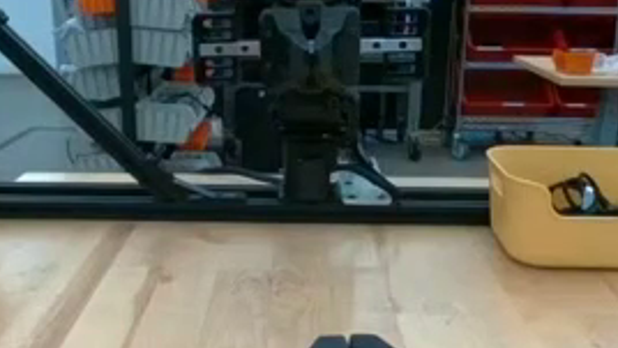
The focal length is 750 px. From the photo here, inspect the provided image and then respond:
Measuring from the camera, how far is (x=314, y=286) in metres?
0.594

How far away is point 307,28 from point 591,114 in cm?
425.9

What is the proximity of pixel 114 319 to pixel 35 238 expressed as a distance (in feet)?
0.664

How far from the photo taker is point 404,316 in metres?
0.545

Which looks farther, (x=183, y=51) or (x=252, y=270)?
(x=183, y=51)

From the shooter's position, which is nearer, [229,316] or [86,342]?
[86,342]

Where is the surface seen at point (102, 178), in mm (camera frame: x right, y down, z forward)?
(-237, 6, 841)

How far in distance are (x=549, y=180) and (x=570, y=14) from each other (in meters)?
3.883

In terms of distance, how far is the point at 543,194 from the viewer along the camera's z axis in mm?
622

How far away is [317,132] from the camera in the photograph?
29.18 inches

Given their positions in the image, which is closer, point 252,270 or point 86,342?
point 86,342

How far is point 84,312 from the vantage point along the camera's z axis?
53.5 cm

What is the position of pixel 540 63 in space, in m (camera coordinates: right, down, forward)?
(0.834, -0.395, 2.790)

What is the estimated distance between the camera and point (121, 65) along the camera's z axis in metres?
2.694

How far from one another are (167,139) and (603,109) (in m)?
1.652

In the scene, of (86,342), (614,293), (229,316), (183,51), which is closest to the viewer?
(86,342)

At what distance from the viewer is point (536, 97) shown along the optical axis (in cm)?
450.6

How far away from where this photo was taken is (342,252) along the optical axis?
0.671 m

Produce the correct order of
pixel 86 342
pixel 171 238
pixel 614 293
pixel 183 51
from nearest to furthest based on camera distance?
pixel 86 342 → pixel 614 293 → pixel 171 238 → pixel 183 51

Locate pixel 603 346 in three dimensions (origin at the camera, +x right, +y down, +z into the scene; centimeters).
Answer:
(19.7, 11.7, 50.5)

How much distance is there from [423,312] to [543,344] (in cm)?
8.8

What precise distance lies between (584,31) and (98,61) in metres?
2.862

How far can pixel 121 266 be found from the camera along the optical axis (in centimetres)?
62.8
